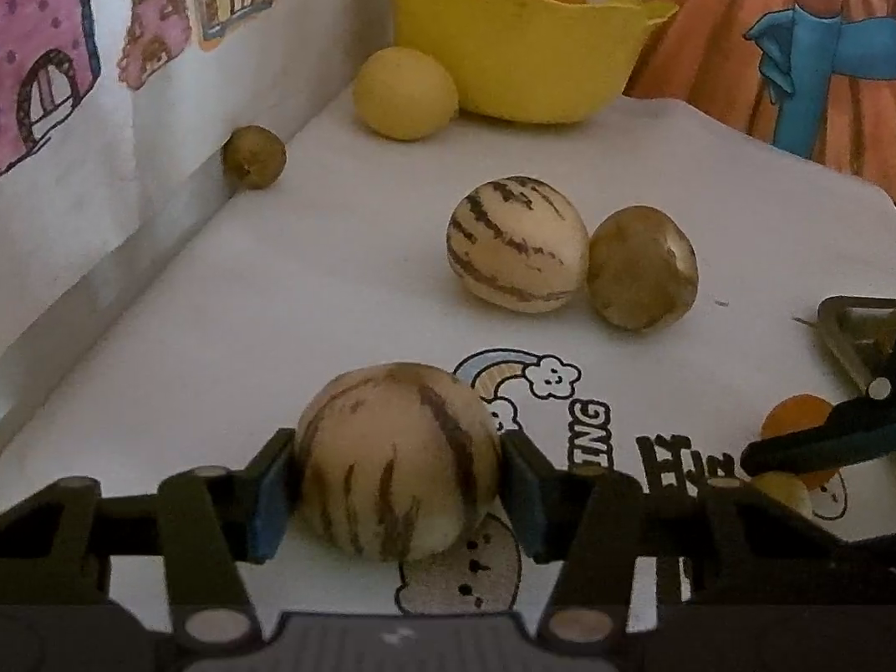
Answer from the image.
Operator: To shift a digital zoom from framing the small brown fruit @ (x=253, y=156) to framing the lemon, which horizontal direction must the view pan in the image, left or right?
(A) left
(B) right
Robot: B
Operator: Which statement about distance from the camera is true: the brown round fruit @ (x=641, y=267) is nearer or the lemon is nearer?
(A) the brown round fruit is nearer
(B) the lemon is nearer
Robot: A
Operator: Which direction, left or right, would you tug the small brown fruit @ (x=253, y=156) to get it farther from the middle of the image?
(A) right
(B) left
Robot: B
